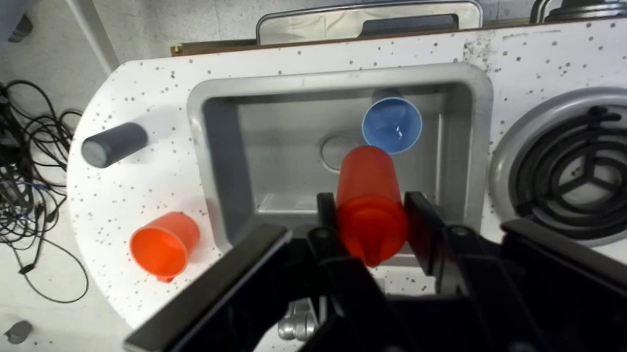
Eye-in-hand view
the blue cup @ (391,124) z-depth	31.5 centimeters.
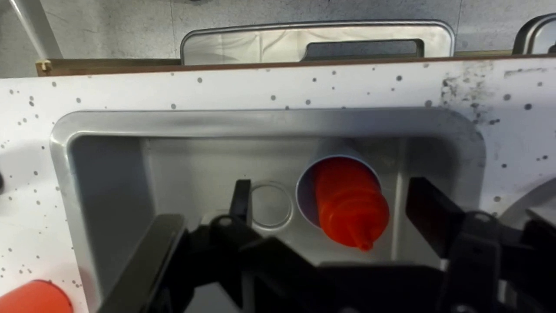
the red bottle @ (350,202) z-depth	14.9 centimeters.
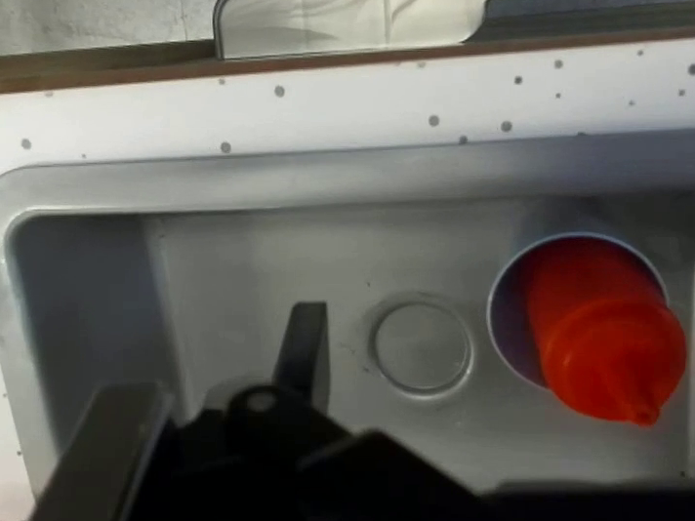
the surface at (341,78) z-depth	18.7 centimeters.
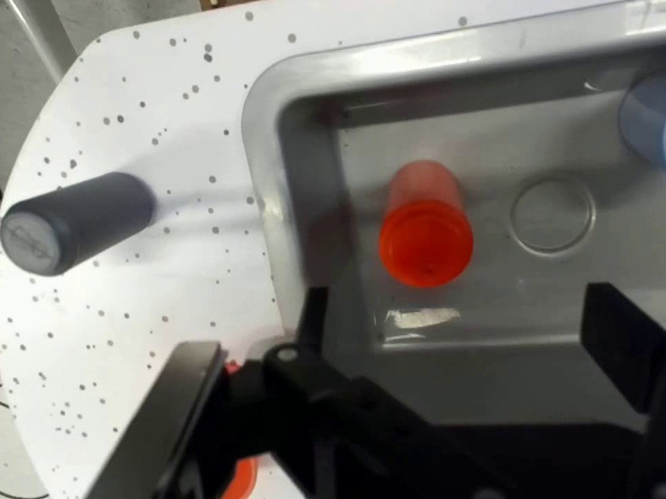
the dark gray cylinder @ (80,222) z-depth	18.5 centimeters.
